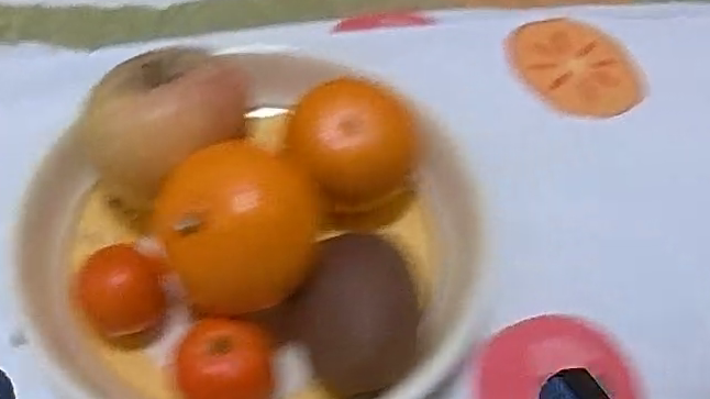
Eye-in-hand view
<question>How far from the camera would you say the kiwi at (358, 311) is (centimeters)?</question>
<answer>Maybe 23.0 centimeters.</answer>
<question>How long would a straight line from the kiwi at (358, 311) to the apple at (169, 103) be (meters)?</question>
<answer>Roughly 0.105 meters in a straight line.</answer>
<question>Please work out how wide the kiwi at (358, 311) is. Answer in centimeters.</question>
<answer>Best guess: 4.5 centimeters.</answer>
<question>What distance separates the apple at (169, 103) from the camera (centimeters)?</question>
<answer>25.6 centimeters.</answer>
